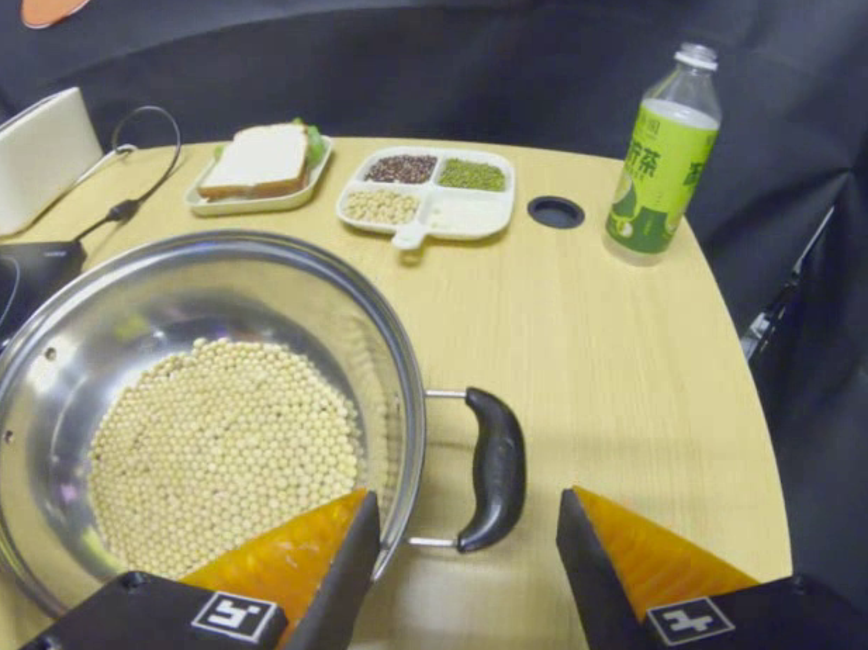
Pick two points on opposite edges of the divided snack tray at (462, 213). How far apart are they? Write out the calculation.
Physical size ≈ 16.4 cm
Edges: (338, 198), (514, 198)
Apparent size = 514 − 338 = 176 px
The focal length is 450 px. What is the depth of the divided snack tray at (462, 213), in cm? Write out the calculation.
Depth = focal length × physical size / apparent size = 450 × 16.4 / 176 = 41.9 cm
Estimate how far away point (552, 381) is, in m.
0.28
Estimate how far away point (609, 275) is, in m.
0.35
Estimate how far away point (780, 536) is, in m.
0.20
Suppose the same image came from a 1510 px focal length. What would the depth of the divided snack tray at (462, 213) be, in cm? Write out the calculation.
Depth = focal length × physical size / apparent size = 1510 × 16.4 / 176 = 140.7 cm
